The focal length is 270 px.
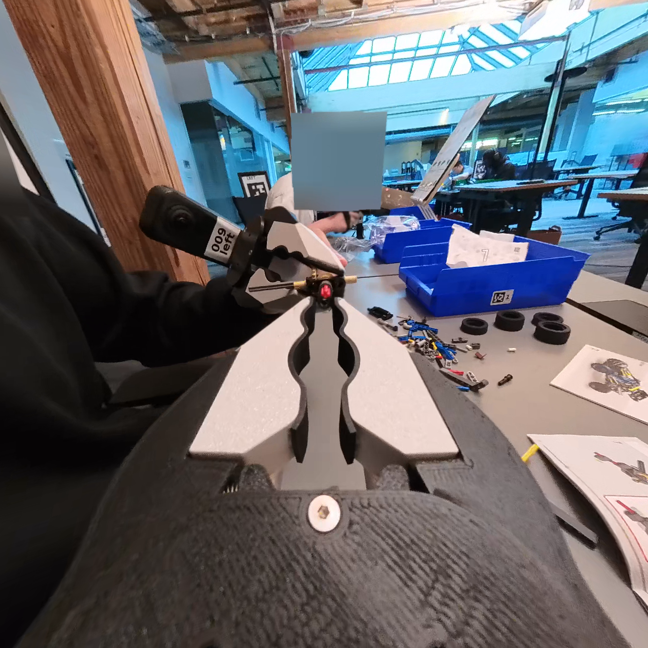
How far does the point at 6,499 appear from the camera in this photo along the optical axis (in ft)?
0.561

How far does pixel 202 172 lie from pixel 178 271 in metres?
5.158

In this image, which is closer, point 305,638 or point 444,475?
point 305,638

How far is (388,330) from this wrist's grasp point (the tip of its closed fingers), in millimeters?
390

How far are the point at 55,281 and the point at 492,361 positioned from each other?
1.796ft

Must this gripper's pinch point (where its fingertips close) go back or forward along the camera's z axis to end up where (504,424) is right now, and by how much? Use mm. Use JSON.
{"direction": "forward", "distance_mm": 155}

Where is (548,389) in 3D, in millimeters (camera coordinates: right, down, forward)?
(288, 85, 349)

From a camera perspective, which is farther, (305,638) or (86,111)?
(86,111)

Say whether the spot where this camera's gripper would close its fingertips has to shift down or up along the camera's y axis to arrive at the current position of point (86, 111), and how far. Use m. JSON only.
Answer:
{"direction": "up", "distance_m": 0.459}

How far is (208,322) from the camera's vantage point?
37.3 cm

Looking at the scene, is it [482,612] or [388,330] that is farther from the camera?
[388,330]

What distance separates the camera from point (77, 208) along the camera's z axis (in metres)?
2.665

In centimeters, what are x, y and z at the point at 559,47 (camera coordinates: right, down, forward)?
(403.2, -473.6, 464.9)

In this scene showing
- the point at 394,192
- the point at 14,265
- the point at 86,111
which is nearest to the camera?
the point at 14,265

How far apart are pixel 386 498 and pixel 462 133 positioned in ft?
5.178

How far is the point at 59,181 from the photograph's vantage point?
8.166ft

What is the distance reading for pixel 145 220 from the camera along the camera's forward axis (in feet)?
0.713

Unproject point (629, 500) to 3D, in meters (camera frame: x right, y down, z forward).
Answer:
(0.237, 0.137, 0.211)

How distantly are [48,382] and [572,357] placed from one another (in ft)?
2.036

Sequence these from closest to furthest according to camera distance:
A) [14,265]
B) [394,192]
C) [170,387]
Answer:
[14,265] < [170,387] < [394,192]

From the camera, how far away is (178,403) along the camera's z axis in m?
0.075

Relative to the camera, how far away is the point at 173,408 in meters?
0.074

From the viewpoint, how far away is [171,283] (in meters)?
0.407

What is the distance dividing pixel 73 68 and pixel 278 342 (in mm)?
882

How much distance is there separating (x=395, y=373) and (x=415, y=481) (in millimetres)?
32

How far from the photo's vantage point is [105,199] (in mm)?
688

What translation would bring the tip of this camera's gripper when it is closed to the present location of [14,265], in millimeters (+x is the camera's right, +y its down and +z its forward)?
(-271, -37, 86)
